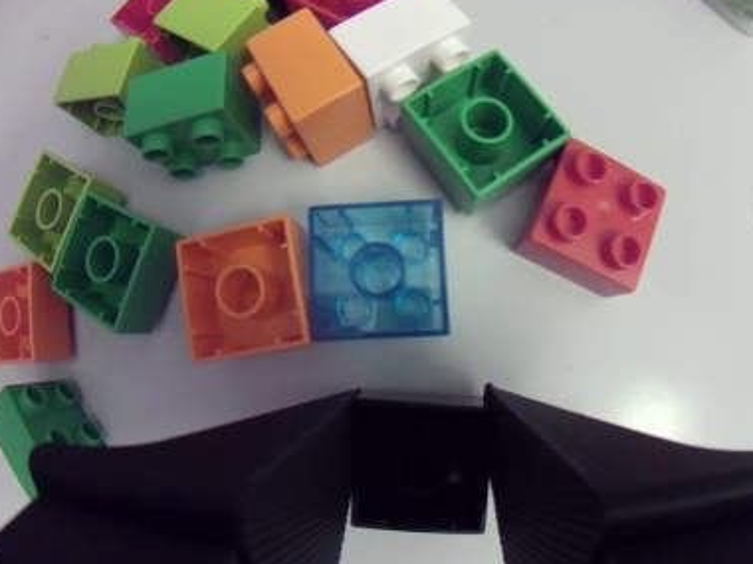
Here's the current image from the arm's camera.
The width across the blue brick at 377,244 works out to 3.1 cm.
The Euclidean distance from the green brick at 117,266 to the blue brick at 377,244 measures 7.3 cm.
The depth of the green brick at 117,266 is 10.2 cm.
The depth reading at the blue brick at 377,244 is 10.4 cm.
